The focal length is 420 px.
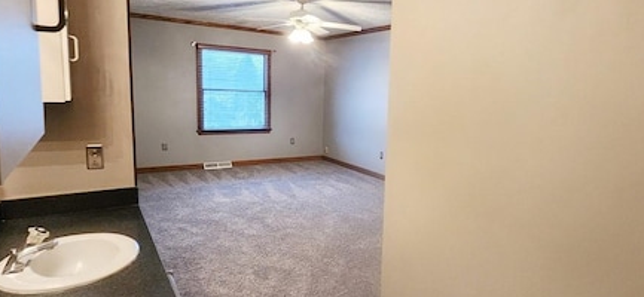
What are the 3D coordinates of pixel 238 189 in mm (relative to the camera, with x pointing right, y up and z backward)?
(-1058, -535, -5673)

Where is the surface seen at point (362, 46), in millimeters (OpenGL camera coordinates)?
(658, 1616, -6690)

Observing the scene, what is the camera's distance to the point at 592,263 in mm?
1044

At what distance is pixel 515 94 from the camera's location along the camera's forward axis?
47.5 inches

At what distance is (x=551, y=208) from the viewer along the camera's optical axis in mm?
1134

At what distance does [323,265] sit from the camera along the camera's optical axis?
3299 mm

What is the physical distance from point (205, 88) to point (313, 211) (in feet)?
10.5

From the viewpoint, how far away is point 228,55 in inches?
274

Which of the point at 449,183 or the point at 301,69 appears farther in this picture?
the point at 301,69

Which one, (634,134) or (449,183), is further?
(449,183)

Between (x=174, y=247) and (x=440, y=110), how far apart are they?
114 inches

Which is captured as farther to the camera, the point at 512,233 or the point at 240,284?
the point at 240,284

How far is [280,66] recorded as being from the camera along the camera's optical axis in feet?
24.2

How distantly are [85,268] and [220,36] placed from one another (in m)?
5.60

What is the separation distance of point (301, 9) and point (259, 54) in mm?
2600

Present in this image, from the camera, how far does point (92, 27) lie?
193 cm

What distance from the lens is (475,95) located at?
53.0 inches

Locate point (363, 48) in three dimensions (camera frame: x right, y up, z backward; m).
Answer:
(0.68, 1.59, -6.66)

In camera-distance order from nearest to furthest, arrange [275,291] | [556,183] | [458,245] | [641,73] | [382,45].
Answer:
[641,73] < [556,183] < [458,245] < [275,291] < [382,45]

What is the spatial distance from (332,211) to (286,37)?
3.73m

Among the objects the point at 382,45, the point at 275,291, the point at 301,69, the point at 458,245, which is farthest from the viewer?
the point at 301,69

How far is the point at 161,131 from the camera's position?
668cm

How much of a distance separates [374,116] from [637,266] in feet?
18.5
